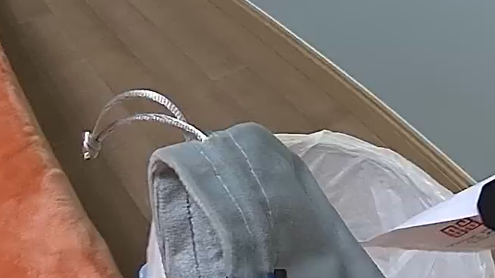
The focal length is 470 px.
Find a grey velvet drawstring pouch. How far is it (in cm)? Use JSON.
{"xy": [239, 207], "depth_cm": 12.3}
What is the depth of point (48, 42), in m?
1.257
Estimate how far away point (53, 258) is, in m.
0.323
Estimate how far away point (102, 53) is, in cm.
124.5
